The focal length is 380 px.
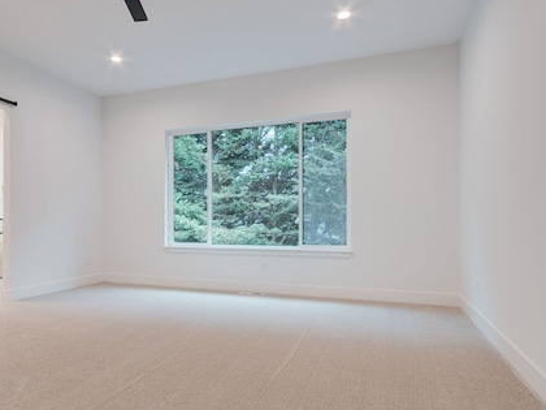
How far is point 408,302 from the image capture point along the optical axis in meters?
4.58

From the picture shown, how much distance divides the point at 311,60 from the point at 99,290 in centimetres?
407

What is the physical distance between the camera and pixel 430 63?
4.63 metres

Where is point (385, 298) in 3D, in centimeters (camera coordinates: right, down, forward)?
(129, 110, 466)

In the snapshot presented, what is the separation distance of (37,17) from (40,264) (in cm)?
293

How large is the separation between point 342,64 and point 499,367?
3.65m

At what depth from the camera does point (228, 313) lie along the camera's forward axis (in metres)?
3.93

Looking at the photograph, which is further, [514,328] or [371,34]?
[371,34]

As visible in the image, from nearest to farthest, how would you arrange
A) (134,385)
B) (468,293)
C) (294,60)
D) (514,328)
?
1. (134,385)
2. (514,328)
3. (468,293)
4. (294,60)

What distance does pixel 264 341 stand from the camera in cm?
302

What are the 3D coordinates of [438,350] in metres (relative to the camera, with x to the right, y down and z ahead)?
(1.19, 1.07, 2.95)

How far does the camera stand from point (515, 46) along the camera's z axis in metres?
2.71

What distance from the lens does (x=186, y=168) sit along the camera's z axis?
5679 mm

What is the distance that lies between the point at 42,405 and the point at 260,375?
1.22m

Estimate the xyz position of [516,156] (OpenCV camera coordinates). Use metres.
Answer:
(1.55, -0.31, 2.68)

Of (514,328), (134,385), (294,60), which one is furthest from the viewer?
(294,60)

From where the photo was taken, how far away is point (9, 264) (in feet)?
13.7

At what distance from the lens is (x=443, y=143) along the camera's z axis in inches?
181

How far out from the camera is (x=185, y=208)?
5646 mm

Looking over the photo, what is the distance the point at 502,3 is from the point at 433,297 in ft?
9.61

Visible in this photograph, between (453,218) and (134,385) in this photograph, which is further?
(453,218)

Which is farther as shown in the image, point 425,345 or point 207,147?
point 207,147

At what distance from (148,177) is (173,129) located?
814mm
